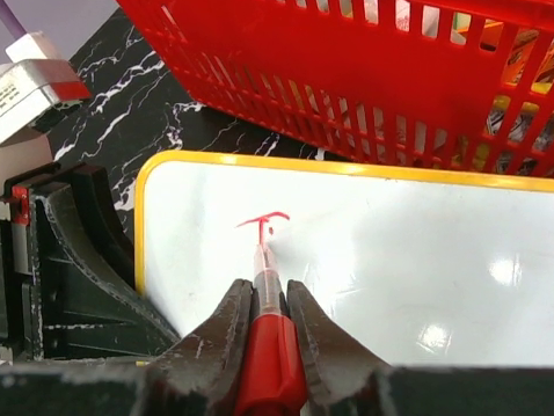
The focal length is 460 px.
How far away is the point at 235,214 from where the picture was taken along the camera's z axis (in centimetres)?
25.5

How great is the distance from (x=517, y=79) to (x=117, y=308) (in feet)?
0.850

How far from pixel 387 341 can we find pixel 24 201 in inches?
8.13

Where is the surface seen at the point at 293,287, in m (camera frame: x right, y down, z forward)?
(0.005, 0.025, 0.138)

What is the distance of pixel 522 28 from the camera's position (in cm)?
20.9

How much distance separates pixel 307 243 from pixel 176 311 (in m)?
0.096

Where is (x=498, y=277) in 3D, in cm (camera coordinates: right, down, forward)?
(10.4, 3.3, 20.9)

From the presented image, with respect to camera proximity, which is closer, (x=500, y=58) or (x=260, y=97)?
(x=500, y=58)

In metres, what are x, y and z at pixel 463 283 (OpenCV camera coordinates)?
(0.089, 0.036, 0.216)

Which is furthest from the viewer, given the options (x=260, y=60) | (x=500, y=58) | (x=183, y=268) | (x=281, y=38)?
(x=260, y=60)

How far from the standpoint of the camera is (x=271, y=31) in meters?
0.325

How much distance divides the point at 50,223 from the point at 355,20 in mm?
205

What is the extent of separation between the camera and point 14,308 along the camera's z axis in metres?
0.253

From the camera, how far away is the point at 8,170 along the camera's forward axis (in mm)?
247

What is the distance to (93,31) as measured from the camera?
0.674 m

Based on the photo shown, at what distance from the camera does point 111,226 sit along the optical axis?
28.5cm

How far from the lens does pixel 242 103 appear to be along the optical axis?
0.459m

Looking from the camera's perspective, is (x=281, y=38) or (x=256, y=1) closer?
(x=256, y=1)

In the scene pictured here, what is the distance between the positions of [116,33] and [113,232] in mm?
456

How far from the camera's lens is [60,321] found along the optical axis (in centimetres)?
26.7

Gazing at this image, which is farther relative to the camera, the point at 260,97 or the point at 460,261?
the point at 260,97

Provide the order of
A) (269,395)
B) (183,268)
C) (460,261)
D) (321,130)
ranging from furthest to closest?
(321,130), (183,268), (460,261), (269,395)

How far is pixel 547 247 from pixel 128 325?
224 millimetres
